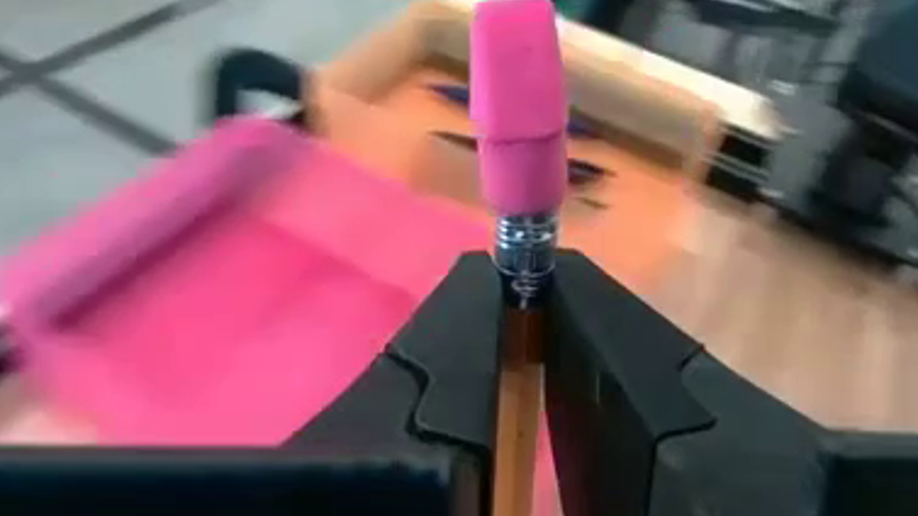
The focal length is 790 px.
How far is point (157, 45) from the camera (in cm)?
231.6
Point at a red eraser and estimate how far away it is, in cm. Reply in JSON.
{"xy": [515, 47], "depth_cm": 9.2}
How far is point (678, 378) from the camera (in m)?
0.07
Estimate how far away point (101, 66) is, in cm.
217.4
